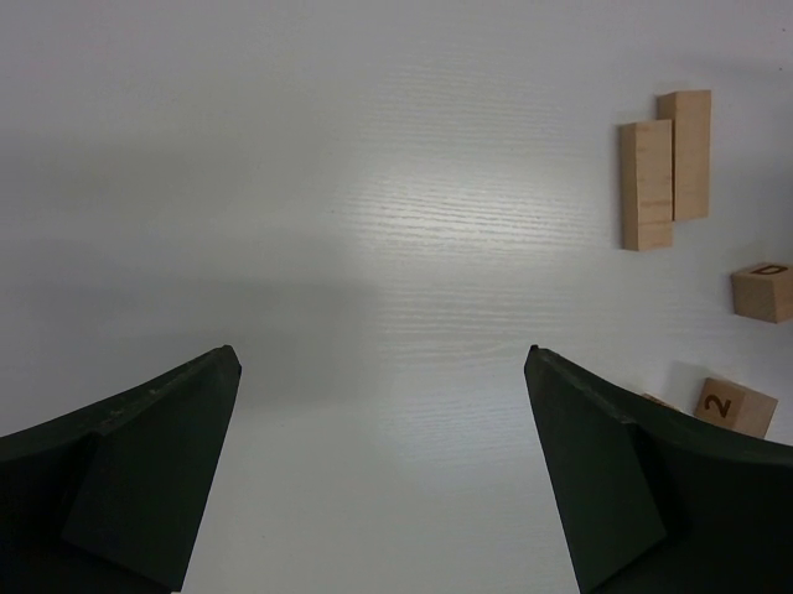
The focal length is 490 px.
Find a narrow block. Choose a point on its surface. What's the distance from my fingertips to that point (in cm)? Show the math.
Where the fingertips would meet: at (379, 358), depth: about 14.9 cm
Narrow block: at (761, 285), depth: about 30.5 cm
Ahead = object depth - fingertip depth = 30.5 - 14.9 = 15.6 cm
Right of the fingertips: about 23.6 cm
Down from the fingertips: about -2.6 cm
Distance = sqrt(ahead^2 + right^2 + down^2) = sqrt(15.6^2 + 23.6^2 + (-2.6)^2) = 28.4 cm
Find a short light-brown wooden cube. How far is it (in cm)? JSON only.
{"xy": [727, 405], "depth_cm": 31.6}
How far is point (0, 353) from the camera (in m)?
0.24
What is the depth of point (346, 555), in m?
0.29
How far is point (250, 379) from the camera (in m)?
0.27
